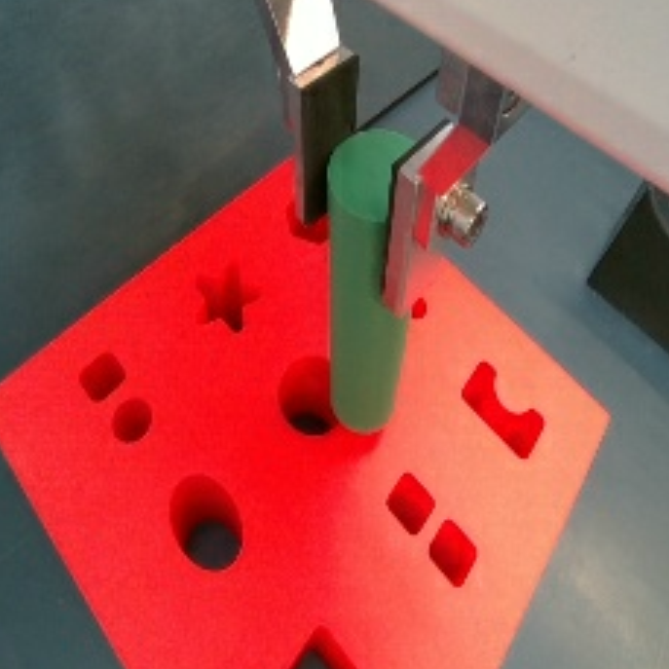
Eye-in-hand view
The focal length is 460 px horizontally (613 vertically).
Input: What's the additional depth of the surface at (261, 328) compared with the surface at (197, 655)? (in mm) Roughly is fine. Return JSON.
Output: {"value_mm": 70}
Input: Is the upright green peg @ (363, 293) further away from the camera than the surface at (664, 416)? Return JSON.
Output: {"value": false}
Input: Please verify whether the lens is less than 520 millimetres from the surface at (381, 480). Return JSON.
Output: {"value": true}
